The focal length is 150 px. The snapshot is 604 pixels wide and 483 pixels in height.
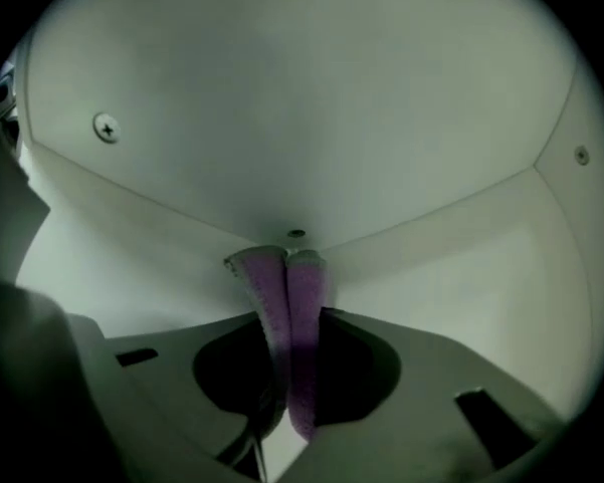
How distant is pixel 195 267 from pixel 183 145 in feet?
0.234

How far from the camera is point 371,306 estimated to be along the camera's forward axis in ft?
0.432

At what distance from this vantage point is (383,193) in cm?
9.4

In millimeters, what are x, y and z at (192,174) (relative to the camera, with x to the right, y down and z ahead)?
(-53, -32, 59)

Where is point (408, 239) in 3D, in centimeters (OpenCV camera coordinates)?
(10.2, -0.1, 12.8)

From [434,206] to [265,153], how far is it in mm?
152

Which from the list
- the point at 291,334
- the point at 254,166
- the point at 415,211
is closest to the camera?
the point at 254,166

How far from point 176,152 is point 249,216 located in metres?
0.059

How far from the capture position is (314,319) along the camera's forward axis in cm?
8.8

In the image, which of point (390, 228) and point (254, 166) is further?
point (390, 228)

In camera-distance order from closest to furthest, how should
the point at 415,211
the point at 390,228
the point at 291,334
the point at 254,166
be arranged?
the point at 254,166
the point at 291,334
the point at 415,211
the point at 390,228

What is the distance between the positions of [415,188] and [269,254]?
0.111 m

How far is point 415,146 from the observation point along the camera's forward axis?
0.196 feet

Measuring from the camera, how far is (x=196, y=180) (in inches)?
2.49

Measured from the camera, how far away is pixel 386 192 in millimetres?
93

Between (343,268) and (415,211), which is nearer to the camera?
(415,211)

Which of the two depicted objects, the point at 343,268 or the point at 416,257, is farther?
the point at 343,268

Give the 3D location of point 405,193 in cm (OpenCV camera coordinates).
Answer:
(7.6, -3.5, 9.6)

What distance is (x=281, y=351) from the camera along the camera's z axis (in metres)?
0.080

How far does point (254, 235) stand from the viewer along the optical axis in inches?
4.85

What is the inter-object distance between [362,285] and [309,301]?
0.078 m

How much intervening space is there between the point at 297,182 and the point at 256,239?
0.234 feet

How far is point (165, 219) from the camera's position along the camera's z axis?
72 mm
